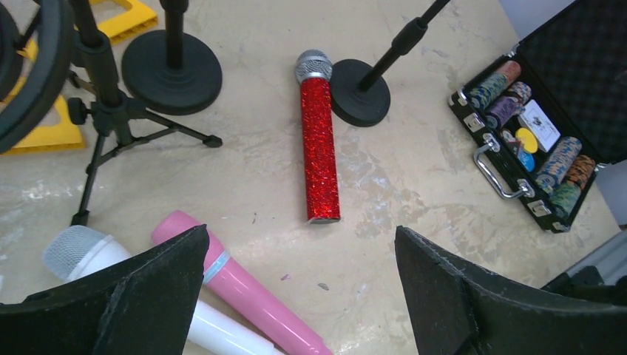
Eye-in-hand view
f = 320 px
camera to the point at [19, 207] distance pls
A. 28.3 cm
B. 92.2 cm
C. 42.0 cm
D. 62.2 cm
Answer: A.
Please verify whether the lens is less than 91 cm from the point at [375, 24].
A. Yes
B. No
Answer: A.
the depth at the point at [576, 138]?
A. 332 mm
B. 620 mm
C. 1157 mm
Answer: B.
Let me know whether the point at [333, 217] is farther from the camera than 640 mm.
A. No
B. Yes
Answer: A.
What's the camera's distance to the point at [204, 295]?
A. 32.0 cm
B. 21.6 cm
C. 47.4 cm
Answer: A.
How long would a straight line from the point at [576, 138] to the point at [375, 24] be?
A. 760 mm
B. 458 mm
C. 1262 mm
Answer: B.
